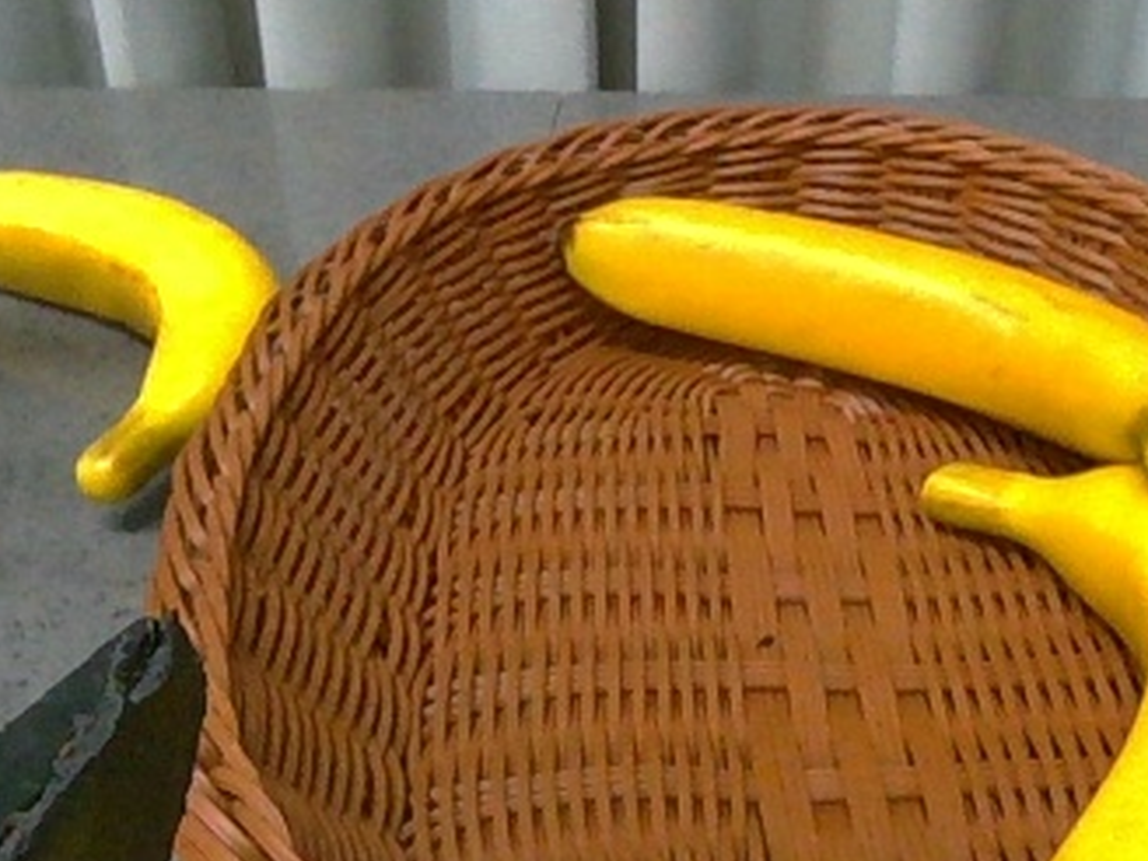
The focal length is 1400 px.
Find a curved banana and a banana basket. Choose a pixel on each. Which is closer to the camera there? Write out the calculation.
Curved banana: pixel (974, 330), depth ~ 36.1 cm
Banana basket: pixel (642, 775), depth ~ 28.0 cm
Comparison: 28.0 < 36.1
Closer: banana basket
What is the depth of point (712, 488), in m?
0.363
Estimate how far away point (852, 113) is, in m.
0.429
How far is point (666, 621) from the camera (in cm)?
31.9
